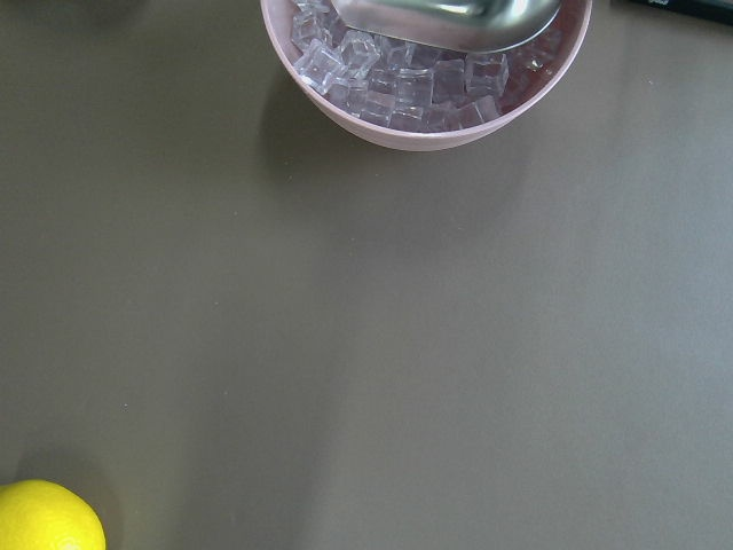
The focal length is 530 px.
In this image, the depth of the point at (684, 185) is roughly 389 mm.
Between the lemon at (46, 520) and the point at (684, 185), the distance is 483 mm.
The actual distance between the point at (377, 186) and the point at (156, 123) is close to 177 mm.
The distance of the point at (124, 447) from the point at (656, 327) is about 383 mm.
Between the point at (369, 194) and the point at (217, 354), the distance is 160 mm.
